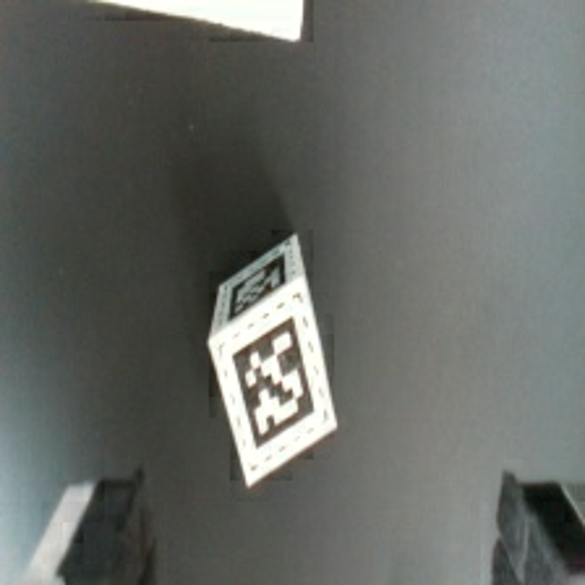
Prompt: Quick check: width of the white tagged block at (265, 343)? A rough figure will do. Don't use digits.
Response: Thirty-one millimetres.

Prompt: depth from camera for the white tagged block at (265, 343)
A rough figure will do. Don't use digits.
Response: One hundred twenty-four millimetres.

